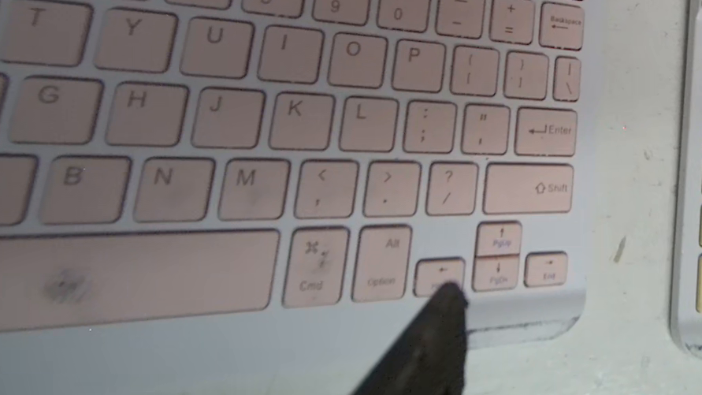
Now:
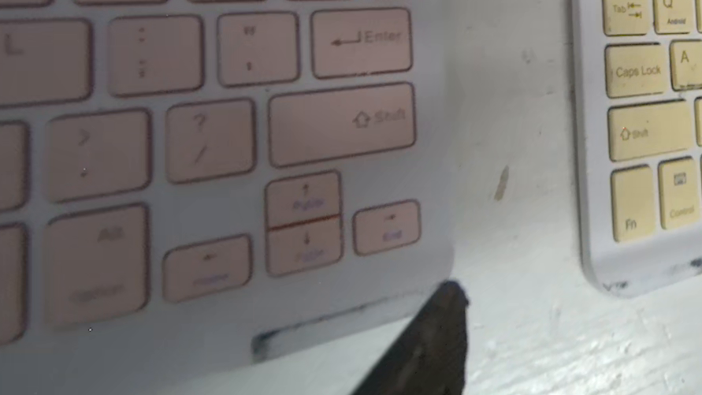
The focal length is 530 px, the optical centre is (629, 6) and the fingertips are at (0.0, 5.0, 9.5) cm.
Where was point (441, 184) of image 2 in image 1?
[581, 244]
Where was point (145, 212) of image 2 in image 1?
[410, 232]
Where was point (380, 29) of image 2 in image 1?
[558, 124]
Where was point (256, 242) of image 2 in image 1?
[467, 264]
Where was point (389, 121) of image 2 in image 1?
[556, 191]
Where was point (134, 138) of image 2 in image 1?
[412, 181]
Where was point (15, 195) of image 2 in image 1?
[348, 208]
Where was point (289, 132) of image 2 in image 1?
[495, 190]
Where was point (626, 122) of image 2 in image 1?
out of view
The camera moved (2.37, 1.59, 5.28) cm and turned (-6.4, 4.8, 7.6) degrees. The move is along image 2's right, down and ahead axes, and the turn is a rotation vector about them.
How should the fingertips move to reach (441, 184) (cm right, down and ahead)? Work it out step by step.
Same point in image 1: (581, 244)
Lens distortion: small
With the camera's turn undone = (581, 244) rotated by (6.4, -4.8, -7.6) degrees = (566, 185)
Parallax in x = 566 − 441 = 125 px
Pixels from centre = 566 − 629 = -63 px
Depth = (focal length × move right − pixels from centre × move ahead) / parallax = (530 × 2.37 − (-63) × 5.28) / 125 = (1256.1 − (-332.64)) / 125 = 1588.74 / 125 = 12.7 cm
Right of the camera ≈ -4.5 cm
Down from the camera ≈ 4.0 cm
Offset = (right, down, depth) − fingertips = (-4.5, 4.0, 12.7) − (0.0, 5.0, 9.5) = (-4.5, -1.0, 3.2) cm
Would closing now pinch that exact spot? no
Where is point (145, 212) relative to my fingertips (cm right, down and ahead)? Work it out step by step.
Same point in image 1: (410, 232)
Lens distortion: small
With the camera's turn undone = (410, 232) rotated by (6.4, -4.8, -7.6) degrees = (395, 201)
Parallax in x = 395 − 145 = 250 px
Pixels from centre = 395 − 629 = -234 px
Depth = (focal length × move right − pixels from centre × move ahead) / parallax = (530 × 2.37 − (-234) × 5.28) / 250 = (1256.1 − (-1235.52)) / 250 = 2491.62 / 250 = 10.0 cm
Right of the camera ≈ -9.2 cm
Down from the camera ≈ 3.7 cm
Offset = (right, down, depth) − fingertips = (-9.2, 3.7, 10.0) − (0.0, 5.0, 9.5) = (-9.2, -1.3, 0.5) cm
Would closing now pinch that exact spot? no
